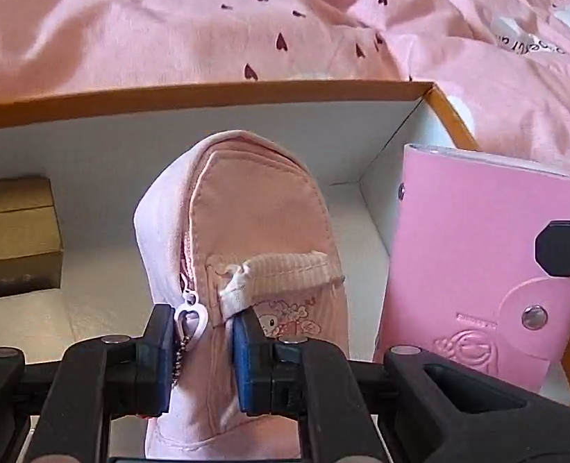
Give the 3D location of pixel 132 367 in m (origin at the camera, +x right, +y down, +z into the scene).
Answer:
(-0.032, 0.030, 0.107)

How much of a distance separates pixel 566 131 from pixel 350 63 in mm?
200

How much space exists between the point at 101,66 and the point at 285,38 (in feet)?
0.477

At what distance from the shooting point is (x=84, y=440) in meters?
0.066

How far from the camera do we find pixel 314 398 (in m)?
0.086

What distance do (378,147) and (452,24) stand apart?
0.831 ft

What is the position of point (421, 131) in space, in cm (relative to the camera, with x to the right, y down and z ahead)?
(9.2, -6.4, 33.2)

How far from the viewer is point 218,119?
0.267 metres

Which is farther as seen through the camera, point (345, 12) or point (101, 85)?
point (345, 12)

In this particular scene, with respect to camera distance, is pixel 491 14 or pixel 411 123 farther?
pixel 491 14

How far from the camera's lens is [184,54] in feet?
1.122

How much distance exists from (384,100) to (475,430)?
0.269 meters

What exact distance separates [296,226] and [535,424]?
12.2 centimetres

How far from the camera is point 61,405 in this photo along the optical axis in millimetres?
75

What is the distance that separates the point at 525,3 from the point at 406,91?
61.9 centimetres

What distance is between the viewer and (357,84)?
0.290m

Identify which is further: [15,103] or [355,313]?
[355,313]

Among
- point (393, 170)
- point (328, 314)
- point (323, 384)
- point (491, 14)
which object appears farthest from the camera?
point (491, 14)

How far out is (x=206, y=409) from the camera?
0.138 m

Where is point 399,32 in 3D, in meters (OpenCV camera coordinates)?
(0.118, -0.193, 0.479)

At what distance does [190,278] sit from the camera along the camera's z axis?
143mm

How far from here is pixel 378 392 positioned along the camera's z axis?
9.9 cm

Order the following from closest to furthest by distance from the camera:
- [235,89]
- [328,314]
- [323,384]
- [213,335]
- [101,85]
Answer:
[323,384] → [213,335] → [328,314] → [235,89] → [101,85]
